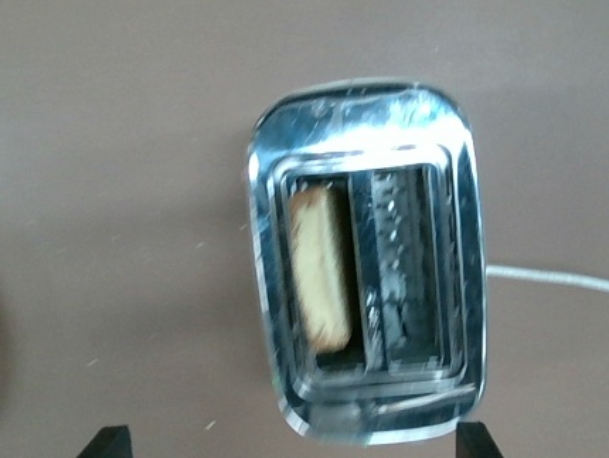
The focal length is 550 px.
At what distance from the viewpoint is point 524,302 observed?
540mm

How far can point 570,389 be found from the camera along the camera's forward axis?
0.55m

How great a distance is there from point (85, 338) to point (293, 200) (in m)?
0.34

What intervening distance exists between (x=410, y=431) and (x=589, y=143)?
328 mm

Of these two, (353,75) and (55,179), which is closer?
(353,75)

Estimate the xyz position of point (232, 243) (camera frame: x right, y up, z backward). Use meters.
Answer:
(-0.071, -0.014, -0.555)

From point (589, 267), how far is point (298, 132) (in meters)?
0.35

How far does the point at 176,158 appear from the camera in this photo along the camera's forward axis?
54.6cm

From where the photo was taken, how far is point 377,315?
1.212 ft

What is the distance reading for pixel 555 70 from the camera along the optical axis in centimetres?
50.3

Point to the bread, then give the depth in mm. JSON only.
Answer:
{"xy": [323, 264], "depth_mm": 358}

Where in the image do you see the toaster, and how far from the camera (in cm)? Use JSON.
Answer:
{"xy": [367, 277], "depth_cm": 36.6}

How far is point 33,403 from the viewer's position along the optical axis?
1.972 ft

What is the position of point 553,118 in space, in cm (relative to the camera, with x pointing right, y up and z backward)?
(23.7, 10.5, -51.0)

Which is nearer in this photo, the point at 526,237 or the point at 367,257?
the point at 367,257

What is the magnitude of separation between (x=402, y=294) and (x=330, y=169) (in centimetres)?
9.7

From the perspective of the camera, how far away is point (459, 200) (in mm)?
354

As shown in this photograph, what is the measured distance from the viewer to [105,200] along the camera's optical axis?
0.56 m

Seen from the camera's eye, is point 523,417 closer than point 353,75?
No
